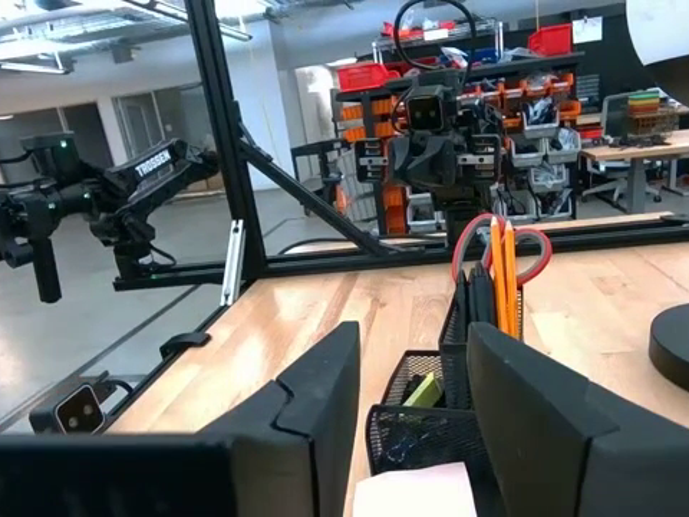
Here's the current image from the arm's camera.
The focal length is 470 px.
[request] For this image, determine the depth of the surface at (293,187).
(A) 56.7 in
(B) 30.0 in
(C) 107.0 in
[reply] (B)
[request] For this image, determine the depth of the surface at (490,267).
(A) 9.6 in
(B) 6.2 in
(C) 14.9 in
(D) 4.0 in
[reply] (C)
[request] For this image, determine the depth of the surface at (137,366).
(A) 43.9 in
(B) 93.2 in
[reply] (B)
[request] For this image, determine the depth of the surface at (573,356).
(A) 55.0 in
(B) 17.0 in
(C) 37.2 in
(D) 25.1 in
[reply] (B)
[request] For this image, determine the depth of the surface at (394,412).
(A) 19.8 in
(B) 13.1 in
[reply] (B)
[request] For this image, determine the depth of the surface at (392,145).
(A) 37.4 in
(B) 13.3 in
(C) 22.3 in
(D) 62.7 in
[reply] (C)
